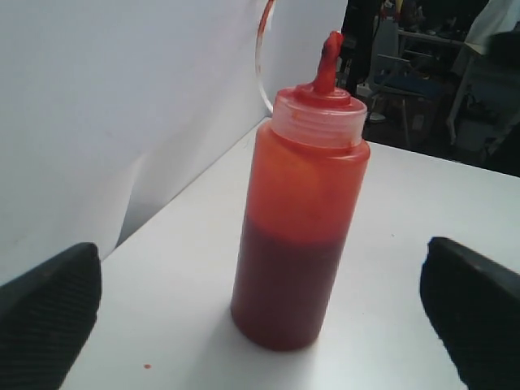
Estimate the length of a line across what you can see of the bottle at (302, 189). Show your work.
Physical span ≈ 6.5 cm
Endpoints: (250, 175), (355, 205)
Span in the image = √((355 - 250)² + (205 - 175)²) = 109 px
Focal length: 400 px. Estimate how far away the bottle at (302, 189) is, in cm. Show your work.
Depth = focal length × physical span / span in the image = 400 × 6.5 / 109 = 23.9 cm
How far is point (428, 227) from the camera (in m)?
0.470
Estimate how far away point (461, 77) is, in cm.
331.5
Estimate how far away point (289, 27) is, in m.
0.574
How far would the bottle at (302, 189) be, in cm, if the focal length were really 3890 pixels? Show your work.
Depth = focal length × physical span / span in the image = 3890 × 6.5 / 109 = 232.0 cm
